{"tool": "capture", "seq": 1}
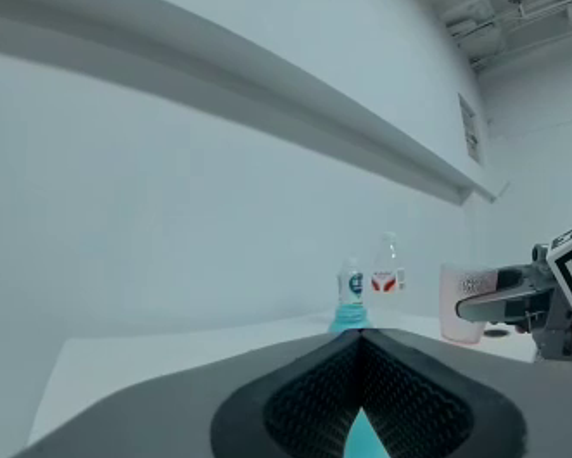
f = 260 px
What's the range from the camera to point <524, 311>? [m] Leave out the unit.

0.206

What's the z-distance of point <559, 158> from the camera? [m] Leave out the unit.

1.449

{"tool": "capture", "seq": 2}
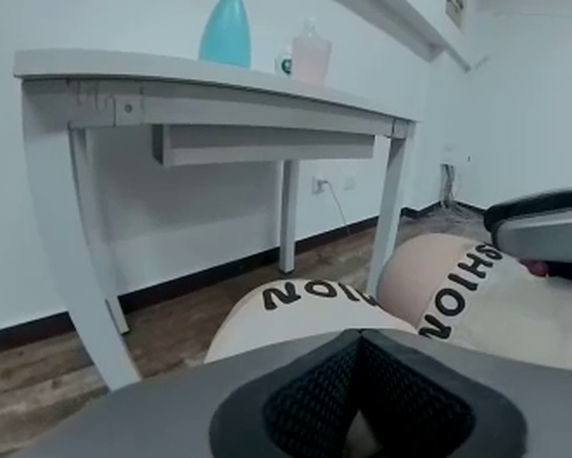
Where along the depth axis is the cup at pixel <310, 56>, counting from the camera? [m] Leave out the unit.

0.430

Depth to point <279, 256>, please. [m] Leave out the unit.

1.359

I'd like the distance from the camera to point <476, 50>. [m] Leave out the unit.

1.712

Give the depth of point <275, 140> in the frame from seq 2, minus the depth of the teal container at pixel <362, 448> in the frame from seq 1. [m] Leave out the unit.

0.300

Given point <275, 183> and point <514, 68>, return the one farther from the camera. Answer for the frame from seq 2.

point <514, 68>

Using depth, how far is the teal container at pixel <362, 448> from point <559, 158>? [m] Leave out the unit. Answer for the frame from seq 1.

2.772

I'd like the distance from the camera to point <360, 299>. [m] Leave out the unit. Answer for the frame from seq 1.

0.630

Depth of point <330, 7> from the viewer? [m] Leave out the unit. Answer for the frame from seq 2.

0.978

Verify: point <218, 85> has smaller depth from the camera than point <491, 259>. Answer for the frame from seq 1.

yep

